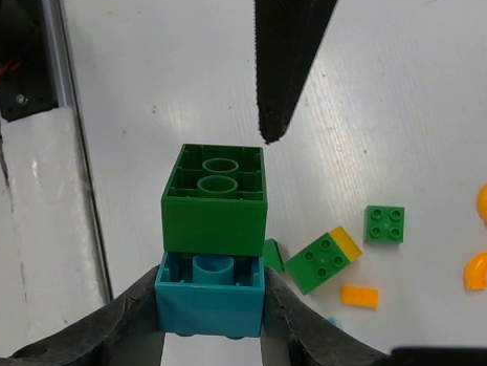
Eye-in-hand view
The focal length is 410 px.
> If the image is given a quarter turn clockwise, would the green brick at (215,198) end up above or below the green square?
Above.
> The green square should sit in the middle of the final image. Trimming is not allowed, only adding canvas: which side, left or right?
Right.
> If both were the same real size, which would look bigger in the photo: the green square or the green brick at (215,198)?
The green brick.
> Someone ordered these by distance from the lens, farthest first: the green square, then the green brick at (215,198). Is that correct or wrong?
Correct.
